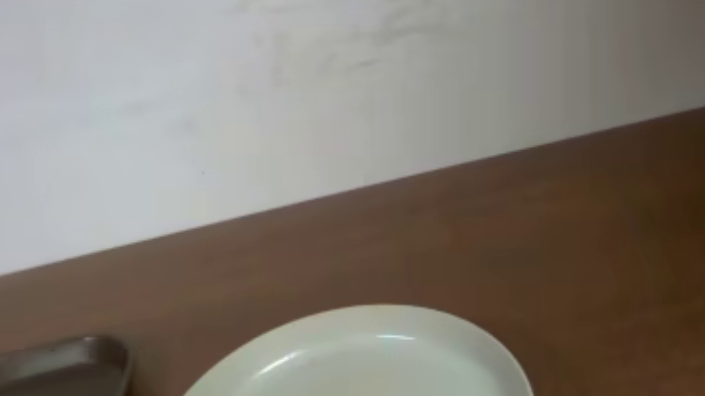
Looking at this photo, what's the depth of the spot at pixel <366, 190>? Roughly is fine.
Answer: 624mm.
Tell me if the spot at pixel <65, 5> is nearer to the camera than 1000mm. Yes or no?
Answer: Yes.
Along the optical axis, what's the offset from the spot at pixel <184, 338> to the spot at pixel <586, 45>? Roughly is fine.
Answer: 149mm.
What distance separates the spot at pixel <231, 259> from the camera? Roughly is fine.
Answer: 552mm.
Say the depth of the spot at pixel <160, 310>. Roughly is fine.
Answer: 497mm.
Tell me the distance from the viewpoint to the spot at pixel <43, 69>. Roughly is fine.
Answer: 559mm.
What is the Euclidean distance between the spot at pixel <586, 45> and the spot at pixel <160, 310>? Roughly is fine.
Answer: 433mm.
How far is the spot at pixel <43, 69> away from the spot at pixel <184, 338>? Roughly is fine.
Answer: 272mm.
